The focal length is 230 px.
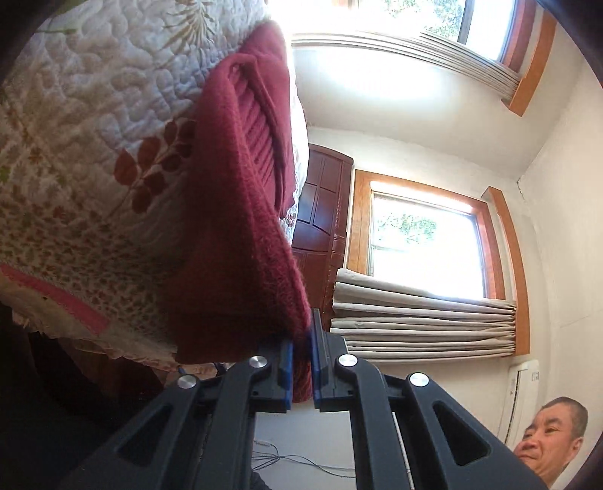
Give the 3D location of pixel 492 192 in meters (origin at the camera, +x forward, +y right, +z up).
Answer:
(1.600, 1.845, 0.617)

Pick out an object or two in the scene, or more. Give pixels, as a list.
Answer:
- dark red knitted sweater (233, 211)

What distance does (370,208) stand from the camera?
5.617 ft

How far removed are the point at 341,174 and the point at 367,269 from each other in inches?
31.47

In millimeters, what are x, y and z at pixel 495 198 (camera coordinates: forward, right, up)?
(1576, 1850, 560)

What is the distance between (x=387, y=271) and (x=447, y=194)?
996 mm

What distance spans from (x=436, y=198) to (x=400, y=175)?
39.1 cm

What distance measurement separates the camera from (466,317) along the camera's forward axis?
1.177 m

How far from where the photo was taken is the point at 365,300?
4.236 feet

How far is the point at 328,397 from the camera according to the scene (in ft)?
0.208

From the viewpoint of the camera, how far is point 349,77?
153.9cm

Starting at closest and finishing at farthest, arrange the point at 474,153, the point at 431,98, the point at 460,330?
the point at 460,330, the point at 431,98, the point at 474,153

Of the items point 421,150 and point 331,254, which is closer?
point 331,254

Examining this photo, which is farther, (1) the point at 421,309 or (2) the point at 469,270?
(2) the point at 469,270

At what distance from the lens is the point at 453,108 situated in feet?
4.849

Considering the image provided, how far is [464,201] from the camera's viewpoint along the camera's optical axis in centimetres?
172.6

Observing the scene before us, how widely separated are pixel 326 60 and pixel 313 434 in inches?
108.94

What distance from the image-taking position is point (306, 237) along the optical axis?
1464 mm
